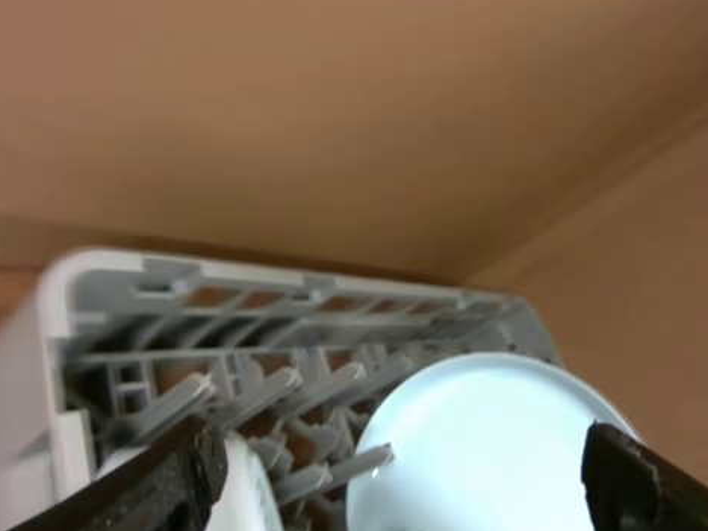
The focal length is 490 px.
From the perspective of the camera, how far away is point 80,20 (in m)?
0.182

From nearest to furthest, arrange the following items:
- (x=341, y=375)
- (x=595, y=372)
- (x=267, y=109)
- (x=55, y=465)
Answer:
1. (x=55, y=465)
2. (x=267, y=109)
3. (x=341, y=375)
4. (x=595, y=372)

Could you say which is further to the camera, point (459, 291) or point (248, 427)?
point (459, 291)

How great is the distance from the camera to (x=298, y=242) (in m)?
0.380

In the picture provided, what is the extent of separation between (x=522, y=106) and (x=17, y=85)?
280 millimetres

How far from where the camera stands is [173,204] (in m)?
0.292

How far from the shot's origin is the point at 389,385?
37.9cm

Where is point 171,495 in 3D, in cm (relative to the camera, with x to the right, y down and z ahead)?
(-2.8, 3.5, 7.8)

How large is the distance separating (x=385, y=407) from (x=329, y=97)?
0.192 metres

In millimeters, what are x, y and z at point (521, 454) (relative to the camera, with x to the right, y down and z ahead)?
(102, 116, 291)

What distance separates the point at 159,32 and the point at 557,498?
309 mm

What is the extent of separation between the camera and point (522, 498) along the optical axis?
0.936 ft

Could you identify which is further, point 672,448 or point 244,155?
point 672,448

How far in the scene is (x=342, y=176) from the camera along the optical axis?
327 millimetres

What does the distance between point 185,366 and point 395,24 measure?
0.752 ft

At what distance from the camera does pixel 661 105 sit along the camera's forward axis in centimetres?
40.0

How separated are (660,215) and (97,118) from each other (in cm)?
48.6

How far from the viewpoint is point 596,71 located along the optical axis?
32.3 cm

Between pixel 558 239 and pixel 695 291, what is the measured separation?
0.472ft

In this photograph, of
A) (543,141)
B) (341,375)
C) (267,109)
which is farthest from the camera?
(543,141)

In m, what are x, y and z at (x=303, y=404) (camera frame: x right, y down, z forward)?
(-0.033, 0.094, 0.336)

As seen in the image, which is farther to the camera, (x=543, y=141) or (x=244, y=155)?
(x=543, y=141)

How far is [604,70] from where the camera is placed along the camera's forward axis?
32.4 cm
